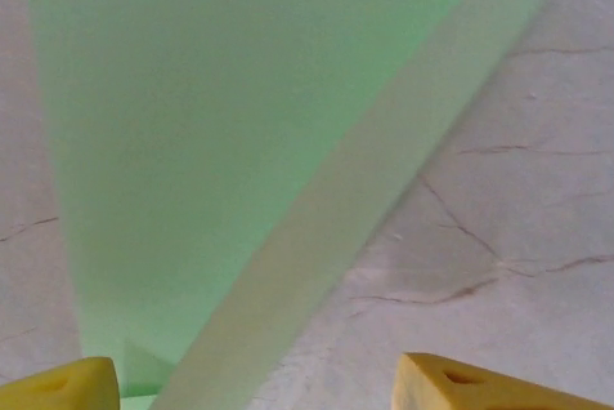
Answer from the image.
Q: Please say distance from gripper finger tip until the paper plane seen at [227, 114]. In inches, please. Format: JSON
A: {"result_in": 2.0}
